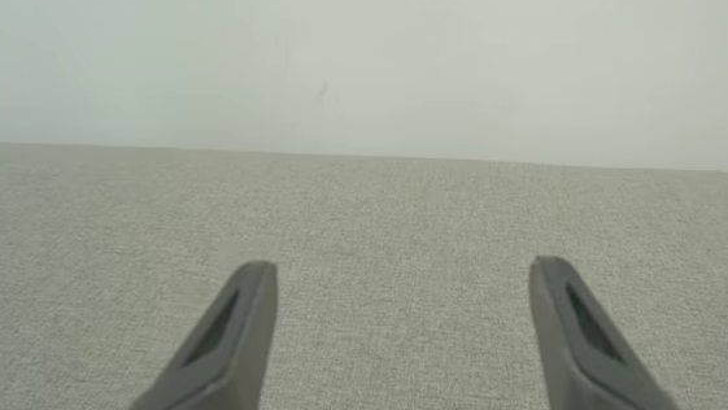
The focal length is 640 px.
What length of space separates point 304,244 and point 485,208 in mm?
115

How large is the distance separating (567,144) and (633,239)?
0.271m

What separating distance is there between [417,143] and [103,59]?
0.317m

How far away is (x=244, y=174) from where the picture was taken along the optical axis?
45.4cm

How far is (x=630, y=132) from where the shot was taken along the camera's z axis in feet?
1.948

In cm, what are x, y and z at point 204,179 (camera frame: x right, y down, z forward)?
(-10.6, -1.6, 44.5)

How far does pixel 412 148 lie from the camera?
25.36 inches

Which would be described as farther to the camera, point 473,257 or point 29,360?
point 473,257

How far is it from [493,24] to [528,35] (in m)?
0.033

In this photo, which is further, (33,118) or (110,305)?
(33,118)

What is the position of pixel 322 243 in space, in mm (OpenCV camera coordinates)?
(-22, 21, 354)

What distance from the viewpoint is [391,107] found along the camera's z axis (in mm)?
628

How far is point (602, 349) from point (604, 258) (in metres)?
0.268

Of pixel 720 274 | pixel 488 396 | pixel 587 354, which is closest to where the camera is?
pixel 587 354

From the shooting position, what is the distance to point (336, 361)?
0.272 metres

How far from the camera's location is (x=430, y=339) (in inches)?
11.05

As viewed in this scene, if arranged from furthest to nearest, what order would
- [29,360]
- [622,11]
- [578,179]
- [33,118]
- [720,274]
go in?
[33,118] → [622,11] → [578,179] → [720,274] → [29,360]

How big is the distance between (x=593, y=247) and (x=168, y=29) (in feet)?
1.524

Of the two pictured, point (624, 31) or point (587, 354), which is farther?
point (624, 31)

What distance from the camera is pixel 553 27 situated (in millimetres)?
567

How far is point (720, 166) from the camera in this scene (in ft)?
1.930

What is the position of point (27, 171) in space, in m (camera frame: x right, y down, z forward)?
(-0.232, -0.022, 0.468)

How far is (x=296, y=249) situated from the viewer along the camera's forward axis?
0.350 metres
